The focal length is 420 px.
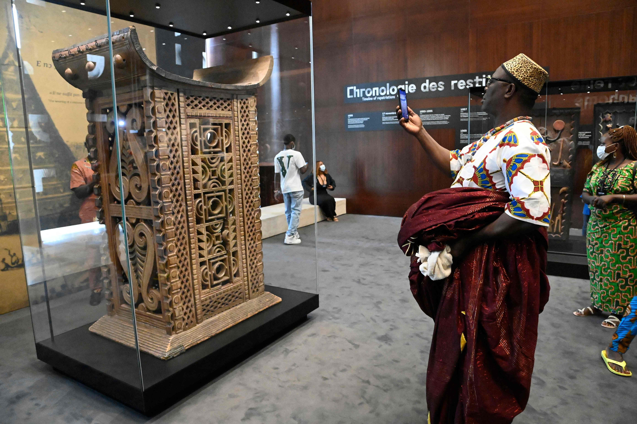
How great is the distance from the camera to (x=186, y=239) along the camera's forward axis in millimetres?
2537

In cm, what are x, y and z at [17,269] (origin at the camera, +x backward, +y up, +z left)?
(-366, -50, 260)

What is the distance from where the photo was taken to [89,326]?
257cm

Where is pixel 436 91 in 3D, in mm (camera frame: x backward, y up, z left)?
(-7246, 2062, -2026)

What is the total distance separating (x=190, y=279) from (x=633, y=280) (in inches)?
127

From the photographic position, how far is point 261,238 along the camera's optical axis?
3.15m

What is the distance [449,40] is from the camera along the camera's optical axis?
707 centimetres

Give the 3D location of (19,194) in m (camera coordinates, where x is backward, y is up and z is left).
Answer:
(-2.56, 0.11, 1.81)

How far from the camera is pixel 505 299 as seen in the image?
1.55 meters

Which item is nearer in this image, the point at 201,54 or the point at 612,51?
the point at 201,54

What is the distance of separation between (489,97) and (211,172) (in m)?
1.74

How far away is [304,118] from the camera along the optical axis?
3367mm

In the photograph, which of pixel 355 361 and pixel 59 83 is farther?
pixel 355 361

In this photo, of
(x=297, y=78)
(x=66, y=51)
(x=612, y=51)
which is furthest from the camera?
(x=612, y=51)

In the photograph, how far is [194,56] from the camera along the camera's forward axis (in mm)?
2877

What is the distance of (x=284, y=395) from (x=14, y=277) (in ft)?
9.03

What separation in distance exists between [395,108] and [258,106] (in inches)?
207

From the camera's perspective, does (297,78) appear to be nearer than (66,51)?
No

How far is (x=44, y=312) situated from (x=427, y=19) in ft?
23.1

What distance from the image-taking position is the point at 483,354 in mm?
1550

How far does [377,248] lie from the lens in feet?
18.9

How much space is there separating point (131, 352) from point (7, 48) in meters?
1.91

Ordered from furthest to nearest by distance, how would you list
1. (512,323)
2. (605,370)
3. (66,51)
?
(605,370) > (66,51) > (512,323)
